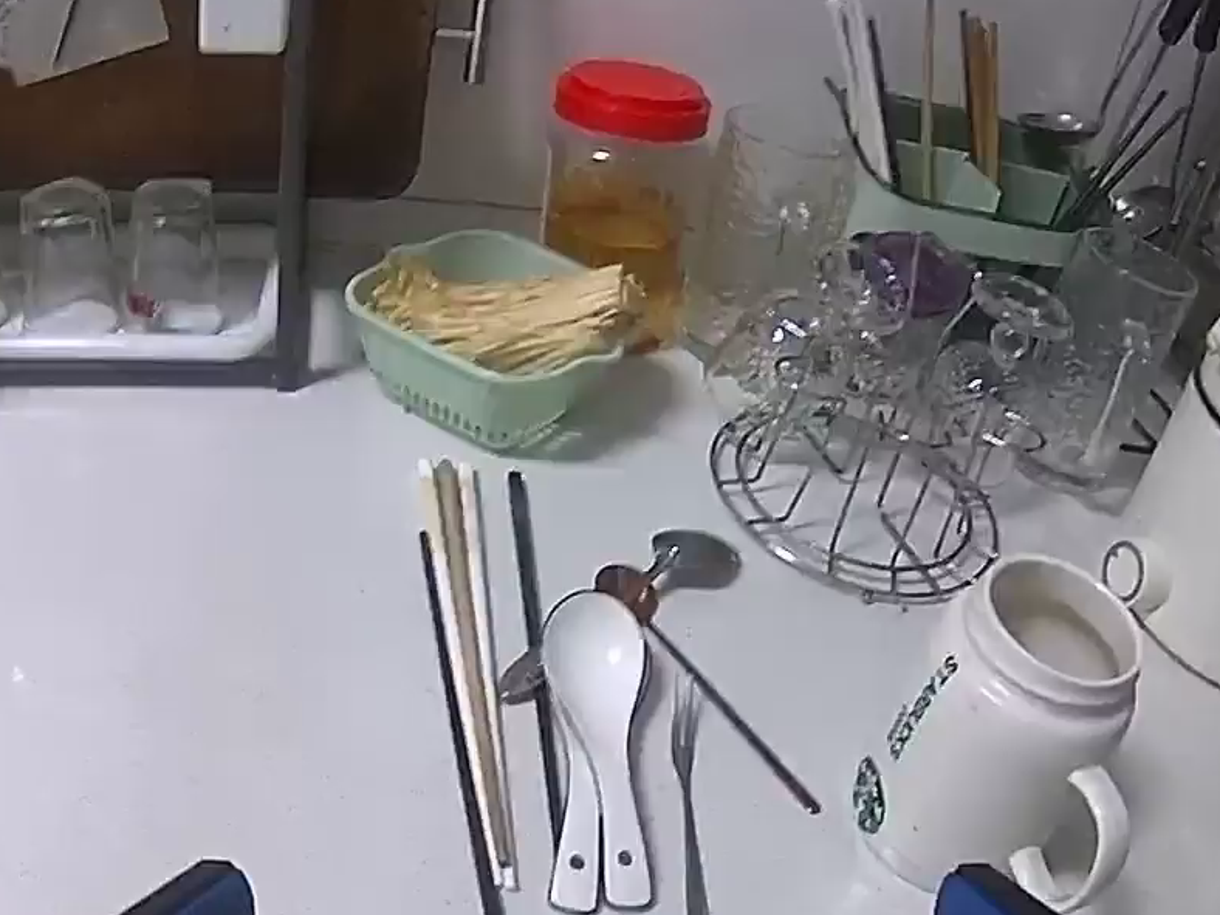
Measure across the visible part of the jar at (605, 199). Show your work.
True size ≈ 8.4 cm
Endpoints: (545, 191), (686, 211)
Size in the image = √((686 − 545)² + (211 − 191)²) = 142 px
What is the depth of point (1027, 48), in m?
0.684
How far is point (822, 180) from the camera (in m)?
0.637
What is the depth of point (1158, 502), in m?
0.589
